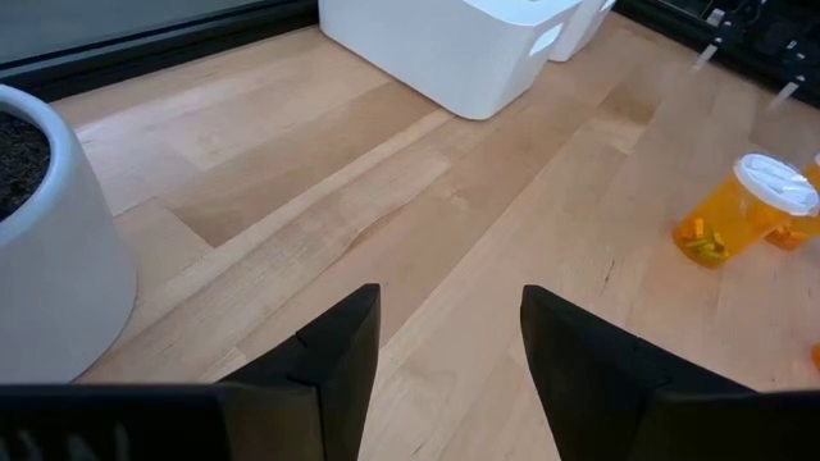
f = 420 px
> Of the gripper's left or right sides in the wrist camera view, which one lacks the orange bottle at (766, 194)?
left
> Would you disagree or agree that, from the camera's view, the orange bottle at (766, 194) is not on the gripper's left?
agree
